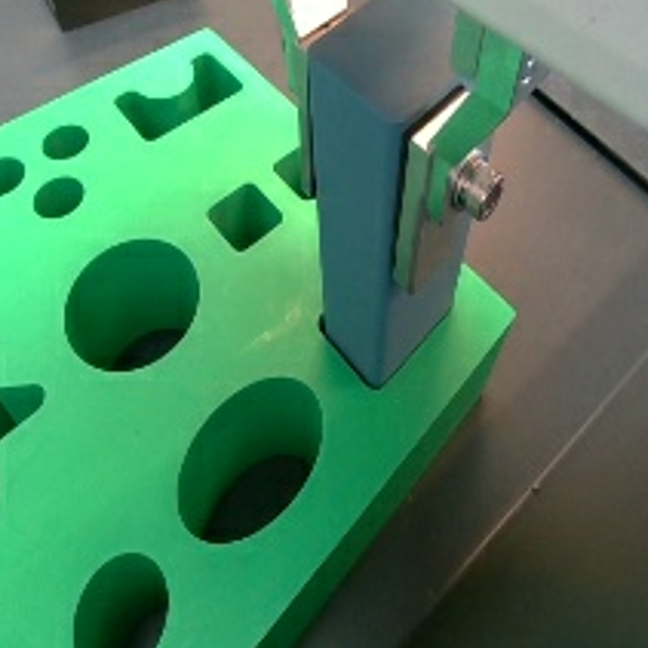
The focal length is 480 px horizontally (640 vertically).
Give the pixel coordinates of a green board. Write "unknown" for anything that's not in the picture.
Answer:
(x=142, y=422)
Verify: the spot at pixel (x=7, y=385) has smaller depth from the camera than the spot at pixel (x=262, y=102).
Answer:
yes
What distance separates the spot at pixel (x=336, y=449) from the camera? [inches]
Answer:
6.7 inches
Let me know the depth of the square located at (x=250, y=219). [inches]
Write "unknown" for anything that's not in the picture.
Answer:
9.6 inches
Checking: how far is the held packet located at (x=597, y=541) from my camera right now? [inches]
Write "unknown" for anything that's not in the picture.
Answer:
unknown
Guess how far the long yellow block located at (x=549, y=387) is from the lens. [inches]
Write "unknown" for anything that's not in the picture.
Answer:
unknown
